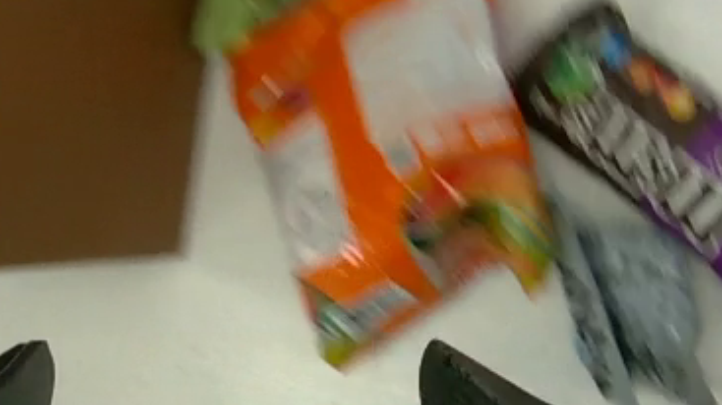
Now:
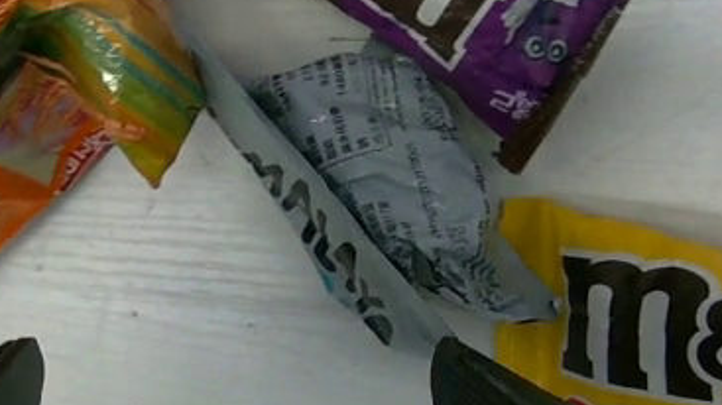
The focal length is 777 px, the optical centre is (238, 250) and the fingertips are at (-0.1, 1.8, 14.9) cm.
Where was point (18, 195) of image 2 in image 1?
[424, 298]
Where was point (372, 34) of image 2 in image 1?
[660, 229]
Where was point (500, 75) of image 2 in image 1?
out of view
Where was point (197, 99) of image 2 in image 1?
[555, 251]
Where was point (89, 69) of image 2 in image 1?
[503, 231]
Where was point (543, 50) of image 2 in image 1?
out of view
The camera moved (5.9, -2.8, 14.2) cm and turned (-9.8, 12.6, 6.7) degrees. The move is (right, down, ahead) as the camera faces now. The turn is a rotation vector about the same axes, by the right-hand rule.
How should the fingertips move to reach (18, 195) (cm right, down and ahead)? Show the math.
Same point in image 1: (424, 298)
Lens distortion: small
Without the rotation = (424, 298) rotated by (9.8, -12.6, -6.7) degrees = (247, 153)
Disparity in x = 247 - 18 = 229 px
Pixels from centre = 247 - 238 = 9 px
Depth = (focal length × move right - pixels from centre × move ahead) / disparity = (777 × 5.9 - 9 × 14.2) / 229 = (4584.3 - 127.8) / 229 = 4456.5 / 229 = 19.5 cm
Right of the camera = (x - centre x) × depth / focal length = (18 - 238) × 19.5 / 777 = -5.5 cm
Down from the camera = (y - centre y) × depth / focal length = (195 - 250) × 19.5 / 777 = -1.4 cm
Offset = (right, down, depth) - fingertips = (-5.5, -1.4, 19.5) - (-0.1, 1.8, 14.9) = (-5.4, -3.2, 4.6) cm
Would the fingertips close on that exact spot? no
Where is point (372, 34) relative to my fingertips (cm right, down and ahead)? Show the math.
Same point in image 1: (660, 229)
Lens distortion: too large to triangulate
Depth ≈ 16.8 cm
Right of the camera = (x - centre x) × depth / focal length = (372 - 238) × 16.8 / 777 = 2.9 cm
Down from the camera = (y - centre y) × depth / focal length = (34 - 250) × 16.8 / 777 = -4.7 cm
Offset = (right, down, depth) - fingertips = (2.9, -4.7, 16.8) - (-0.1, 1.8, 14.9) = (3.0, -6.5, 1.9) cm
Would the fingertips close on that exact spot? no
